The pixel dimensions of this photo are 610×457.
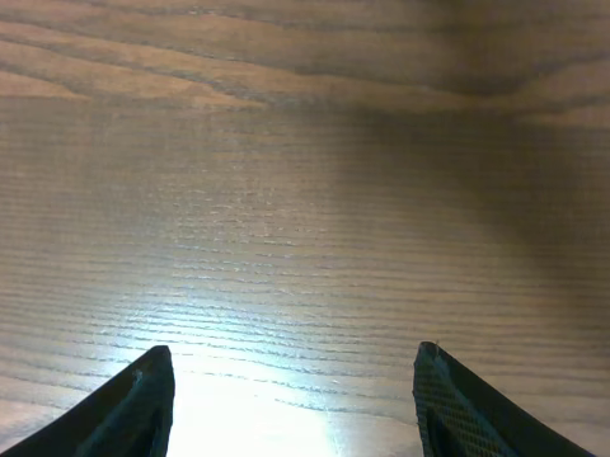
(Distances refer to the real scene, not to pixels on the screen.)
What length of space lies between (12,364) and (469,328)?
25.8 centimetres

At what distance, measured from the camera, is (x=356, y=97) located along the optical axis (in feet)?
0.758

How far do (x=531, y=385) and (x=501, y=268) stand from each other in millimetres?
66

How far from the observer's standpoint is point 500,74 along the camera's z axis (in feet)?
0.761

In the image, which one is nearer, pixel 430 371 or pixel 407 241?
pixel 430 371

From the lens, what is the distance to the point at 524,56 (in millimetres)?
232

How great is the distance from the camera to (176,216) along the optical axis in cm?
22.9

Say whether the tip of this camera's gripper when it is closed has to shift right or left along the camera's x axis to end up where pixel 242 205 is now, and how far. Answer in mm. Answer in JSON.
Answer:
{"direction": "left", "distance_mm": 32}

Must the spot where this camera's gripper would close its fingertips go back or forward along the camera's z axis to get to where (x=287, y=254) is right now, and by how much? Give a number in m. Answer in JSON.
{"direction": "forward", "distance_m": 0.134}

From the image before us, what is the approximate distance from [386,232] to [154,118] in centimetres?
14.6

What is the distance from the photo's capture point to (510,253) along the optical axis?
0.755 ft

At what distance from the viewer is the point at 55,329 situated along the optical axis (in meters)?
0.227

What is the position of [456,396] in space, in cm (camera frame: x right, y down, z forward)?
(2.6, 2.9, 7.3)

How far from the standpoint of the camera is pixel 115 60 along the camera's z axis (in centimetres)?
23.0

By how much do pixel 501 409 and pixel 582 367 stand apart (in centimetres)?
20.9

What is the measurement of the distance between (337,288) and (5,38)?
0.782 ft

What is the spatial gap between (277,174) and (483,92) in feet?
0.406

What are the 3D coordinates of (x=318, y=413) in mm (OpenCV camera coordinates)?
(7, 102, 228)

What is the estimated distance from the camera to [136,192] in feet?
0.752

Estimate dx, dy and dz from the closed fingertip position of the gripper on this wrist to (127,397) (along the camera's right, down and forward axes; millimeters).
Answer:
(-27, -6, -26)

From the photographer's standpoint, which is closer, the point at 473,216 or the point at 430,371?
the point at 430,371

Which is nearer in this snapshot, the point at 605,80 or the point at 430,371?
the point at 430,371

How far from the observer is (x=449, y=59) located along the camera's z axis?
0.761 ft

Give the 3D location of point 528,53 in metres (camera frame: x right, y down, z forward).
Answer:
(0.124, -0.098, 0.232)

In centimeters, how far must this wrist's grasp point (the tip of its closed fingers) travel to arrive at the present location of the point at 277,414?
15.0
